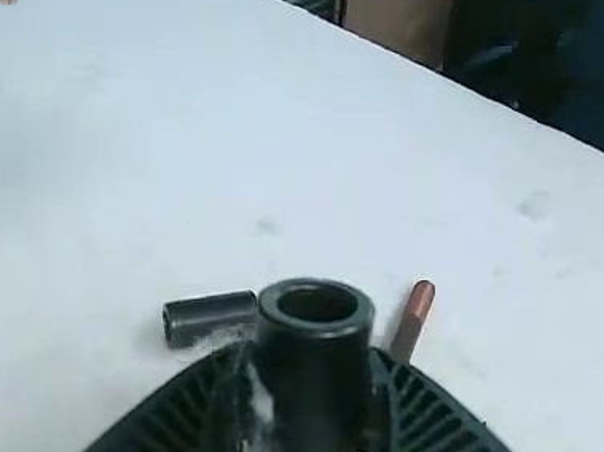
Q: Along the viewing direction, how far away is the surface at (380, 405)?
A: The depth is 12.3 cm.
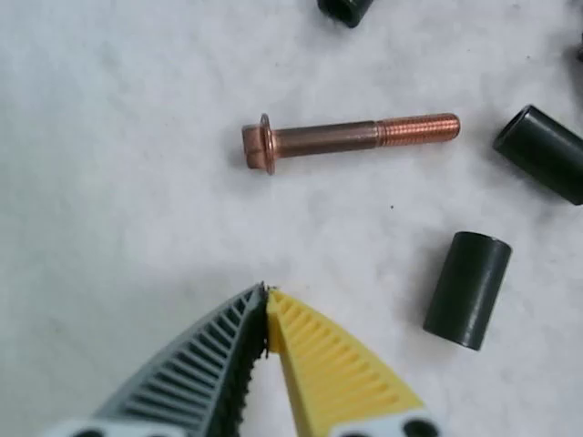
Q: Along the viewing direction, how far away is the surface at (514, 282)?
A: The depth is 13.7 cm.
